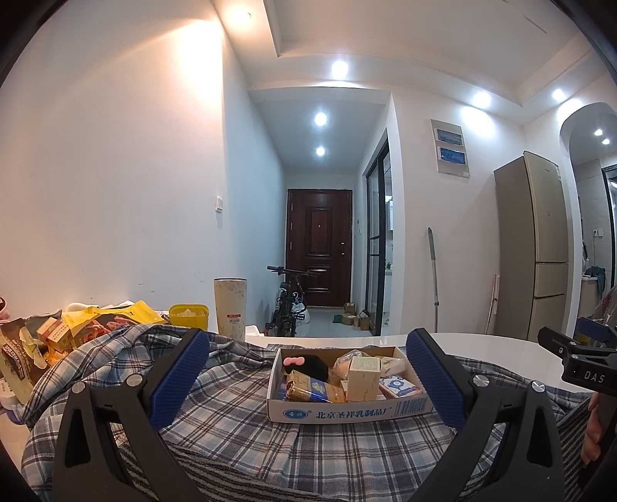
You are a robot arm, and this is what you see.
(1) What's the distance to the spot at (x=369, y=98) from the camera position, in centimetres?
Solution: Roughly 174.1 cm
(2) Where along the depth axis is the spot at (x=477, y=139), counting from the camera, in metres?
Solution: Roughly 1.530 m
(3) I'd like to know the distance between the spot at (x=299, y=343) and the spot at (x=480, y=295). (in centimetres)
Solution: Roughly 171.6 cm
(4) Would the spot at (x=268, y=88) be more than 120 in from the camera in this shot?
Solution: No
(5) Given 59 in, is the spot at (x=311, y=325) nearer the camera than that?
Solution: No
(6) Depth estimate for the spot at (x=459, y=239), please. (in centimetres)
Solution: Roughly 156.1 cm
